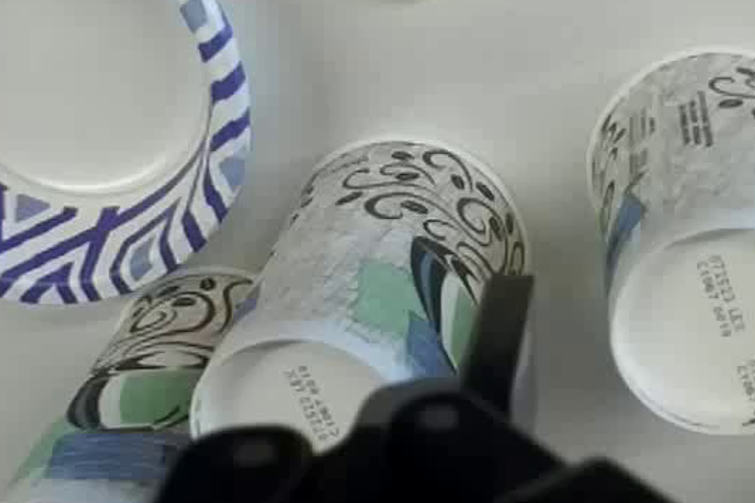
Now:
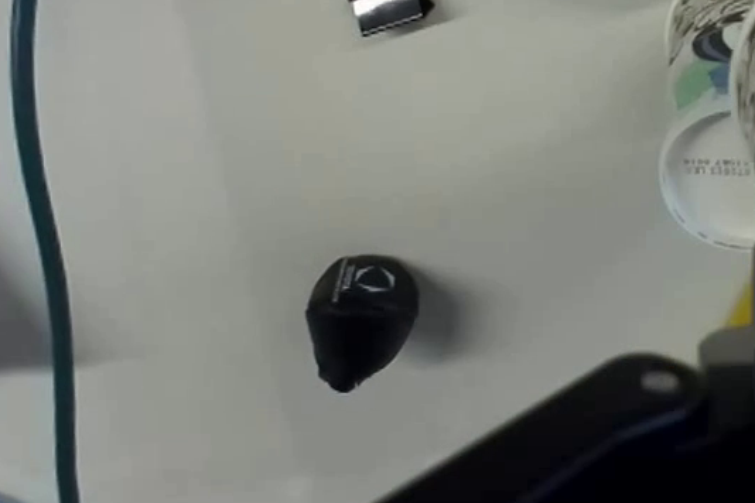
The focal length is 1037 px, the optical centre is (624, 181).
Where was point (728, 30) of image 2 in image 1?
[115, 380]
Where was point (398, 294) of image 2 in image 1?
out of view
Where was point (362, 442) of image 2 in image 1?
out of view
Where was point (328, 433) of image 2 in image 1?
out of view
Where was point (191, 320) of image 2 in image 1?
out of view
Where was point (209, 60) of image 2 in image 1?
out of view
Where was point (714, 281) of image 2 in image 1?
out of view
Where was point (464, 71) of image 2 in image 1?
out of view
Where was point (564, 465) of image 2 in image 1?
on the gripper
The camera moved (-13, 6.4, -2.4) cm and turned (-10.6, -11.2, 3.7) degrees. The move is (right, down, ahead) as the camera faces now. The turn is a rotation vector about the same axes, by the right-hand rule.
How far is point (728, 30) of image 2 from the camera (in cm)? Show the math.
Match in image 1: (115, 380)
Lens distortion: small
Without the rotation = (115, 380) rotated by (10.6, 11.2, -3.7) degrees = (361, 202)
Parallax in x = 361 − 728 = -367 px
Pixels from centre = 361 − 624 = -263 px
Depth = (focal length × move right − pixels from centre × move ahead) / parallax = (1037 × (-13) − (-263) × (-2.4)) / (-367) = (-13481 − 631.2) / (-367) = -14112.2 / (-367) = 38.5 cm
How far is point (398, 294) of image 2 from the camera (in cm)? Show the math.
Match in image 1: out of view, so can't triangulate
Estimated depth ≈ 54.4 cm
